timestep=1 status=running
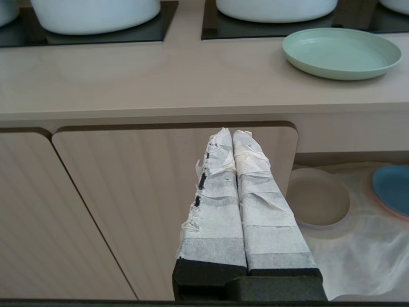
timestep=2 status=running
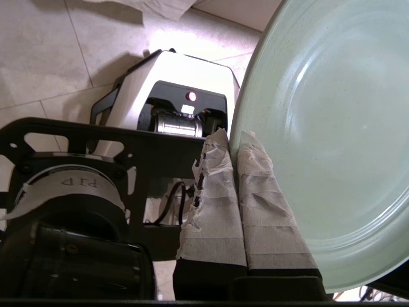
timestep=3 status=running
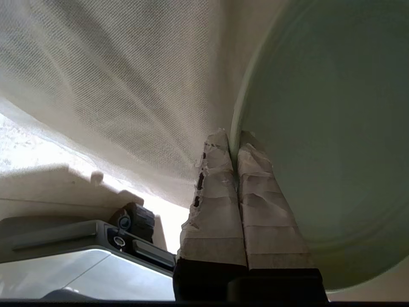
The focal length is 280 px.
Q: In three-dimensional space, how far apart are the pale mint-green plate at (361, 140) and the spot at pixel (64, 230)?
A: Approx. 44.1 cm
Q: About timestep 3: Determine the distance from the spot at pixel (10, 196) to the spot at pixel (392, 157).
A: Approx. 67.5 cm
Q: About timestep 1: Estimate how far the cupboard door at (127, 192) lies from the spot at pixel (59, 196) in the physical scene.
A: Approx. 14.1 cm
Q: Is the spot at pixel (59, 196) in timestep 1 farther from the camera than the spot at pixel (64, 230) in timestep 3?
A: Yes
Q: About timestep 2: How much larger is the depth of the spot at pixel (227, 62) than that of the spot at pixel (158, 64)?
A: Approx. 33.9 cm
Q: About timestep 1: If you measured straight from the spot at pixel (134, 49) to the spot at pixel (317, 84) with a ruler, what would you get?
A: Approx. 37.6 cm
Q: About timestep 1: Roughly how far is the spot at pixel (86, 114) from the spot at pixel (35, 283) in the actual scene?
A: Approx. 67.8 cm
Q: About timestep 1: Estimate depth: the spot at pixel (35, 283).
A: Approx. 82.2 cm
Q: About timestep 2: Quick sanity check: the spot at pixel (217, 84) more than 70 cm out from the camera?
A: Yes
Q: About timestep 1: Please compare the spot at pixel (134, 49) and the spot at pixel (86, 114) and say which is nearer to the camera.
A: The spot at pixel (86, 114)
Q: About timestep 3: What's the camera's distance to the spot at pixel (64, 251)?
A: Approx. 40.9 cm
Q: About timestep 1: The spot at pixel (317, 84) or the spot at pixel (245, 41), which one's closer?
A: The spot at pixel (317, 84)
